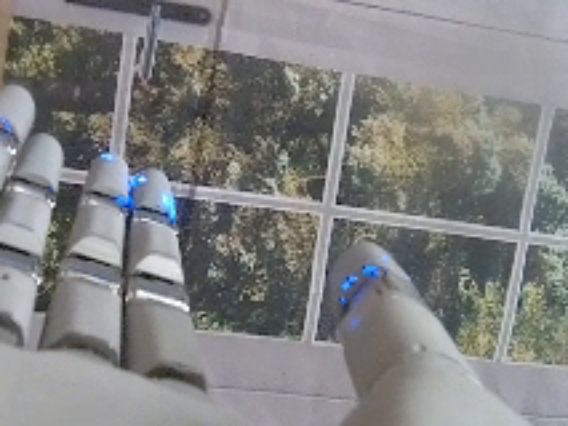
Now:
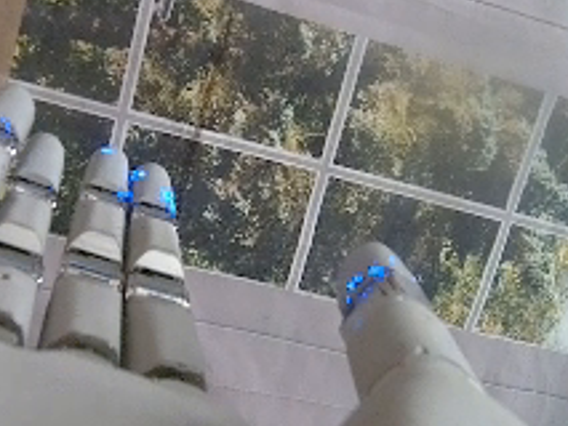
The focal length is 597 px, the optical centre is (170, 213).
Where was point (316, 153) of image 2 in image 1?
[316, 195]
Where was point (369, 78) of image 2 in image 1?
[361, 113]
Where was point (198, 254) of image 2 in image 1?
[207, 315]
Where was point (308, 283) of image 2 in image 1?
[325, 332]
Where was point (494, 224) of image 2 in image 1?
[510, 247]
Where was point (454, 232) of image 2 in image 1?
[470, 260]
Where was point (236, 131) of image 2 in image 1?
[231, 184]
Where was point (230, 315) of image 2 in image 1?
[246, 375]
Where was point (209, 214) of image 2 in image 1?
[213, 272]
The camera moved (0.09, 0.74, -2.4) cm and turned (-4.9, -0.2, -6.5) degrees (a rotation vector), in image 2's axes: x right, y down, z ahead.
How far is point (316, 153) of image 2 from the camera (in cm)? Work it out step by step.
Same point in image 1: (316, 195)
Lens distortion: small
Corrected for the turn = (316, 195) rotated by (4.9, 0.2, 6.5) degrees = (323, 161)
Parallax in y = 161 - 153 = 8 px, too small to triangulate
Depth by eye: about 55.7 cm
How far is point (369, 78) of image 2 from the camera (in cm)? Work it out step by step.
Same point in image 1: (361, 113)
Lens distortion: small, but non-square pixels can throw off triangulation
Depth by eye: about 54.8 cm
